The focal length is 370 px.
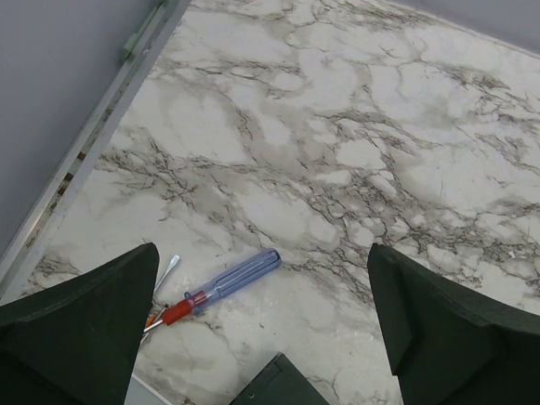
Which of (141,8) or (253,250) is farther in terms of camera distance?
(141,8)

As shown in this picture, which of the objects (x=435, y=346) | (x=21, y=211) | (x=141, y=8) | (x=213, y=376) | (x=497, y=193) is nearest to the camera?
(x=435, y=346)

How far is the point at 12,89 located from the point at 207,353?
0.951 feet

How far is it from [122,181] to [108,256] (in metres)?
0.079

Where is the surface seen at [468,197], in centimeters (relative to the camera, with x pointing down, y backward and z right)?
(-0.6, -41.4, 23.1)

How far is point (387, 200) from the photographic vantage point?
0.403 m

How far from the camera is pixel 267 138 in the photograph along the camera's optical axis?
1.364ft

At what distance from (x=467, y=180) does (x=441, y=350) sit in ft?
1.284

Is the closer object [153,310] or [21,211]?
[153,310]

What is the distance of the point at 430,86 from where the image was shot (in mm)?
465

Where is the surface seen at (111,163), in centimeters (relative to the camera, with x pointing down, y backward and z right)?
(-4.1, -38.8, -16.6)

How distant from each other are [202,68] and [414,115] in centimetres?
26.6

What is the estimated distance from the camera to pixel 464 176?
1.386 ft

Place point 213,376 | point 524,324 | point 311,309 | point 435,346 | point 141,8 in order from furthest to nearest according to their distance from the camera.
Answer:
point 141,8, point 311,309, point 213,376, point 435,346, point 524,324

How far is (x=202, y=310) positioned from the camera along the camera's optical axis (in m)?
0.340

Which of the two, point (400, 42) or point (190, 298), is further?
point (400, 42)

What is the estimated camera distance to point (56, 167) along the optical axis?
0.404 metres

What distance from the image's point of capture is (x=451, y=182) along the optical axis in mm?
418

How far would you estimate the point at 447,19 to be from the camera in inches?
20.09

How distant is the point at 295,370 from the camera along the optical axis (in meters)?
0.310

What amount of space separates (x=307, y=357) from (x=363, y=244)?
0.127m

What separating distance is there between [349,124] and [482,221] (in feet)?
0.618

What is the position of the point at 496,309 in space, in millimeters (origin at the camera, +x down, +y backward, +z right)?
(25, -81, 52)
